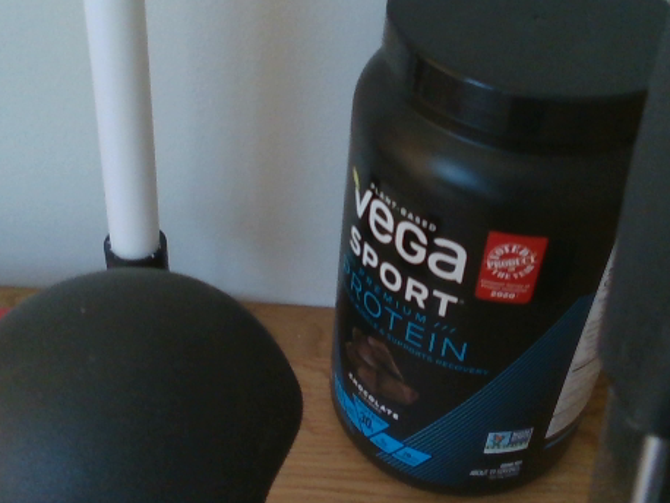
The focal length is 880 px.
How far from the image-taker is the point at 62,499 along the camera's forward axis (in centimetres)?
17.4

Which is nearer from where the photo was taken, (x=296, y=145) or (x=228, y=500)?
(x=228, y=500)

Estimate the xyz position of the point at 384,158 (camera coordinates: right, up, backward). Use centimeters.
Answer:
(1.8, 3.4, -31.8)

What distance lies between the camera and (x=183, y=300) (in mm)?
193

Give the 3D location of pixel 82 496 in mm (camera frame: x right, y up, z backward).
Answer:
(-48, -47, -174)

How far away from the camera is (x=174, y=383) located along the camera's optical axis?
0.181m

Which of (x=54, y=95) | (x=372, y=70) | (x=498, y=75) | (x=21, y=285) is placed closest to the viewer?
(x=498, y=75)

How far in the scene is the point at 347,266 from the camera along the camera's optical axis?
377 millimetres

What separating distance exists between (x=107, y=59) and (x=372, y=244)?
12.2 cm

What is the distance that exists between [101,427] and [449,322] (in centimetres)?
19.1

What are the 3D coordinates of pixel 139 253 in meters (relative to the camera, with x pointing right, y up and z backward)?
(-0.085, -0.001, -0.389)

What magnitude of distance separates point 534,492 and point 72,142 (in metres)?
0.287

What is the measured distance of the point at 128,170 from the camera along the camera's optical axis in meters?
0.361

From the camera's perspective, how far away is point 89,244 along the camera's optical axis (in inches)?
19.18

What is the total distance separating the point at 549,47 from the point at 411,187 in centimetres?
6.7

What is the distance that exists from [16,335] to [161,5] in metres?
0.230

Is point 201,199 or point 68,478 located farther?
point 201,199

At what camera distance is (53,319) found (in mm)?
188

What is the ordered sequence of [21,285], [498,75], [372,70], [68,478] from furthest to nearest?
[21,285] > [372,70] > [498,75] > [68,478]

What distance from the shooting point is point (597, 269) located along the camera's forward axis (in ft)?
1.061

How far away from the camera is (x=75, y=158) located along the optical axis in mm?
446

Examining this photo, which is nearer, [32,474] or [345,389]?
[32,474]
